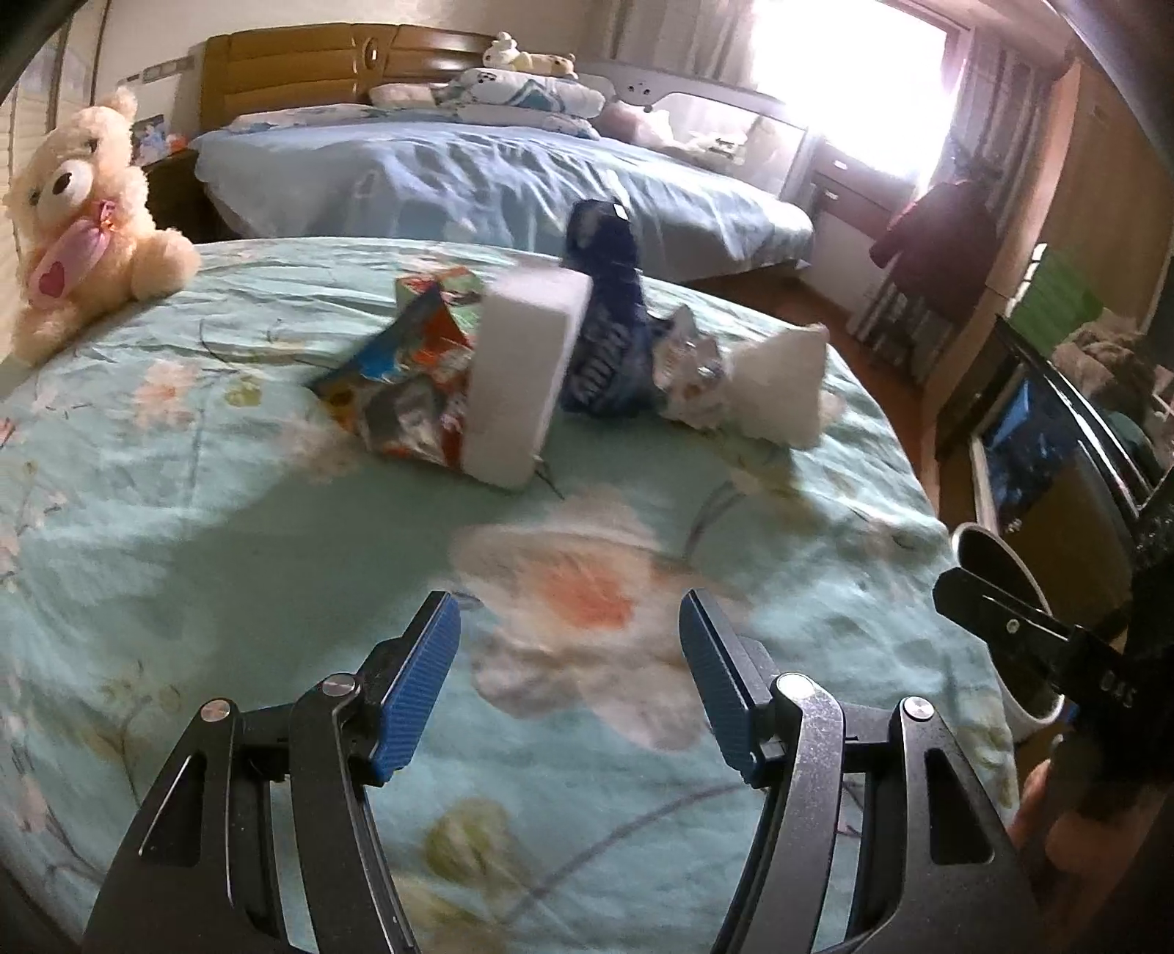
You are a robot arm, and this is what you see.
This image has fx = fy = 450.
Prompt: In camera-relative terms, what left/right, up/down and forward/back movement carries the white foam block at pixel (532,312) to the position of the colourful snack wrapper at pixel (401,392)? Use inches. Count right and down and forward as positive. Format: JSON
Response: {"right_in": -2.0, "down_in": 0.6, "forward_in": 1.3}

Prompt: Robot gripper fingers open to 0.6 in: is the white foam block at pixel (532,312) narrow enough to fit between them? Format: JSON
Response: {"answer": false}

